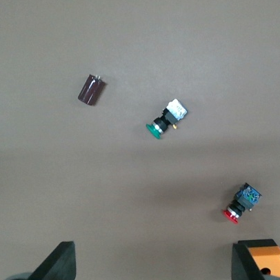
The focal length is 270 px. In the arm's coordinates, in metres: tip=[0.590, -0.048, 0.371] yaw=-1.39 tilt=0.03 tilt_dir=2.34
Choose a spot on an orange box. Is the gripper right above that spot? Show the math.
Orange box: pixel (265, 256)
Where the gripper would land: (170, 157)
Gap right in the picture ≈ 0.176 m
Gap up in the picture ≈ -0.182 m
Picture right, in the arm's axes = (cos(yaw), sin(yaw)) = (cos(-1.39), sin(-1.39)) = (0.180, -0.984)
Picture up, in the arm's axes = (-sin(yaw), cos(yaw)) = (0.984, 0.180)
Move = gap right · picture right + gap up · picture up = 0.176 · (0.180, -0.984) + (-0.182) · (0.984, 0.180) = (-0.147, -0.206) m
Goal = tip + move = (0.590, -0.048) + (-0.147, -0.206) = (0.443, -0.254) m
Length of the move = √((-0.147)² + (-0.206)²) = 0.253 m
Lined up (within 0.02 m)? 0.253 ≥ 0.02, so no
